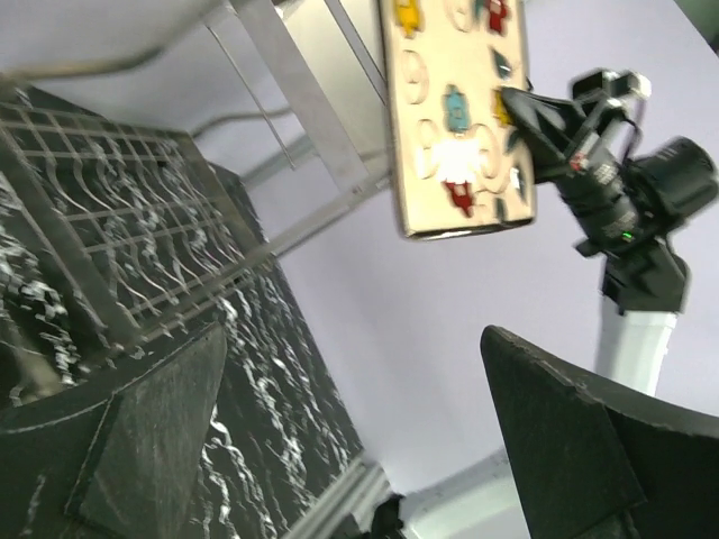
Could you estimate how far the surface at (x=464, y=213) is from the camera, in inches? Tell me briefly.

The surface at (x=464, y=213) sits 12.2 in from the camera.

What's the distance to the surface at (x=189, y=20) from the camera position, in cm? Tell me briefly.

From the lens, the surface at (x=189, y=20) is about 35.2 cm away.

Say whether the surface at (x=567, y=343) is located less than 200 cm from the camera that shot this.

Yes.

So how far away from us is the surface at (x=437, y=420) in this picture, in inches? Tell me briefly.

The distance from the camera to the surface at (x=437, y=420) is 36.6 in.

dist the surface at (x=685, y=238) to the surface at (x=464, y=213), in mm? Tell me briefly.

The distance separating the surface at (x=685, y=238) and the surface at (x=464, y=213) is roughly 716 mm.

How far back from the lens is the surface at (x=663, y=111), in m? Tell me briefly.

The distance between the lens and the surface at (x=663, y=111) is 0.791 m.

